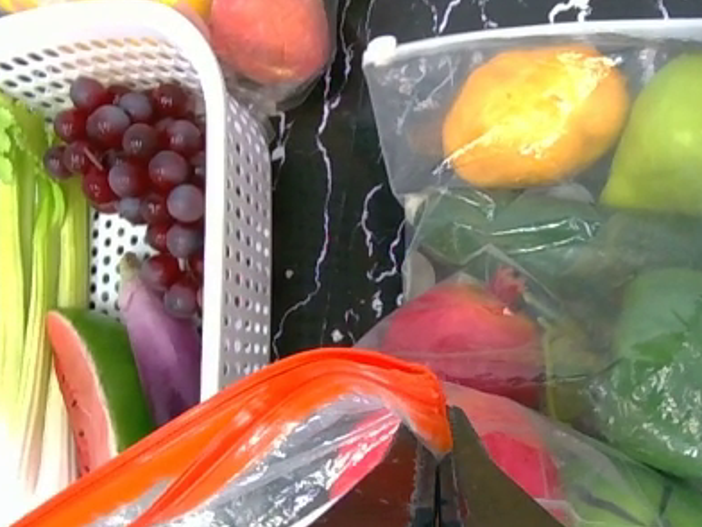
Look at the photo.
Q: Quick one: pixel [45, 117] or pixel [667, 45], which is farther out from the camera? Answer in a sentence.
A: Pixel [45, 117] is farther.
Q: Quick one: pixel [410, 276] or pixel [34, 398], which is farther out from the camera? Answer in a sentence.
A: Pixel [34, 398] is farther.
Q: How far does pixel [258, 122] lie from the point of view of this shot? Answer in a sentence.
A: The depth is 42.5 cm.
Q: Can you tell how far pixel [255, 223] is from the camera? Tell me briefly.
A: 39.5 cm.
